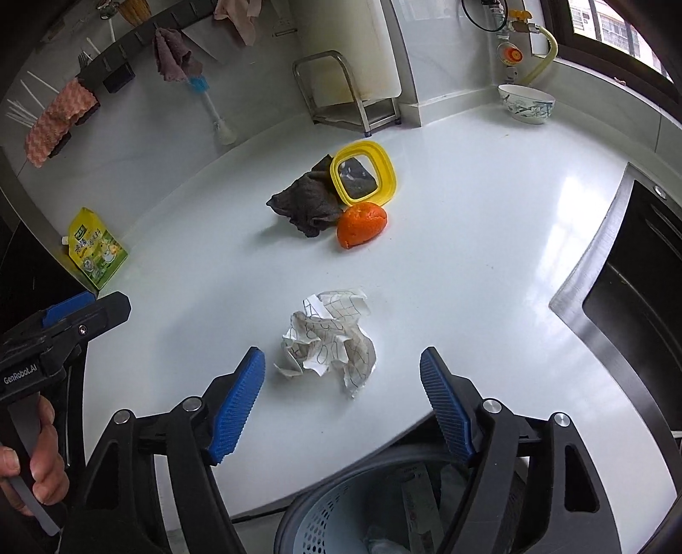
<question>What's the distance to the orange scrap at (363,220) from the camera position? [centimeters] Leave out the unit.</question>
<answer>22.5</answer>
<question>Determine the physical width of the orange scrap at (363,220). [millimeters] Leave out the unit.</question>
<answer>35</answer>
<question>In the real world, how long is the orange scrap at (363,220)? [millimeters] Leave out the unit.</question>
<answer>50</answer>
